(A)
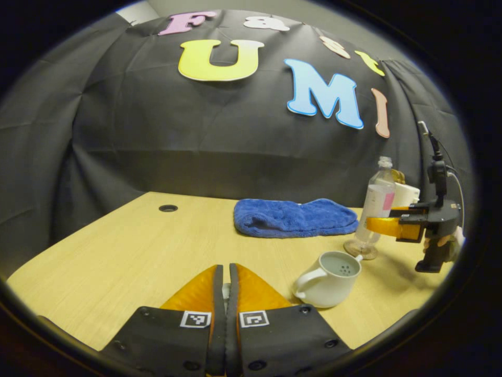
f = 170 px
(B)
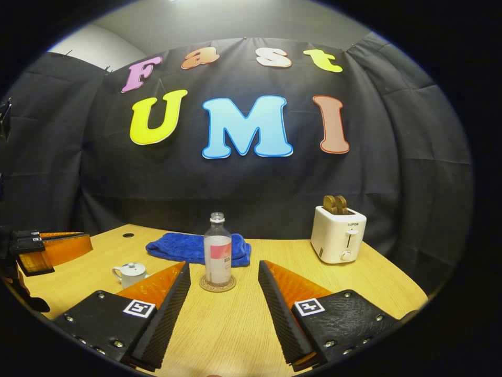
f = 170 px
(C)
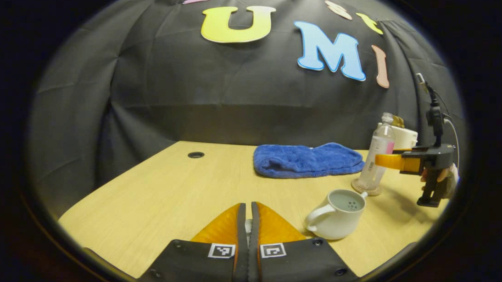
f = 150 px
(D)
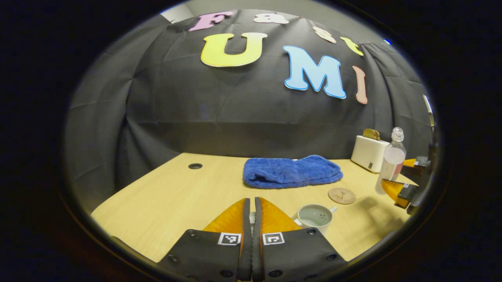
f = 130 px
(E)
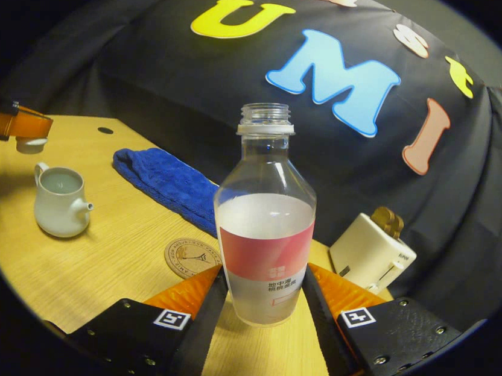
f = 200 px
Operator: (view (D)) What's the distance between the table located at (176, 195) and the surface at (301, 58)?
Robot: 34.3 inches
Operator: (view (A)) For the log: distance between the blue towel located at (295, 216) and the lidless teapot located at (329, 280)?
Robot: 11.1 inches
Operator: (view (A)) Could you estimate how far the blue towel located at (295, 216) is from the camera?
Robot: 17.0 inches
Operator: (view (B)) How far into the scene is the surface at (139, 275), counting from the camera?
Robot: 9.1 inches
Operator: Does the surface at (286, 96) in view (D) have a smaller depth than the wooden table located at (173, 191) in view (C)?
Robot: no
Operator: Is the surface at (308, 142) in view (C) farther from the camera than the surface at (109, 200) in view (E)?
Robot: yes
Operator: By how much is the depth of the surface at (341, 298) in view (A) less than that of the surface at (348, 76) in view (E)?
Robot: 11.5 inches
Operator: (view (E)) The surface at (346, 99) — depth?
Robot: 17.6 inches
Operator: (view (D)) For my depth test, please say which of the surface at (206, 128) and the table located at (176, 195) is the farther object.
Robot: the surface at (206, 128)
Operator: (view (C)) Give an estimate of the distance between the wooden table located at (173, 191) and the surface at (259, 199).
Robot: 7.3 inches
